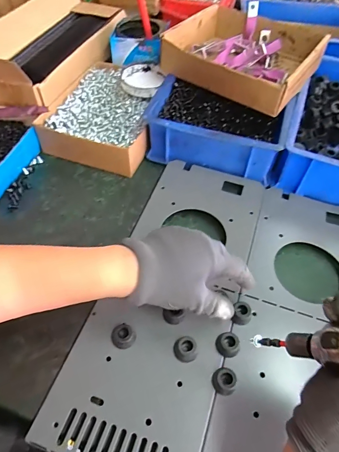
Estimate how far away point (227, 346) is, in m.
0.338
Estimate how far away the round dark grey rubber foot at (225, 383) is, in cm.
32.4
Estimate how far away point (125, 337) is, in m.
0.339
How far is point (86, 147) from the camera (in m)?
0.535
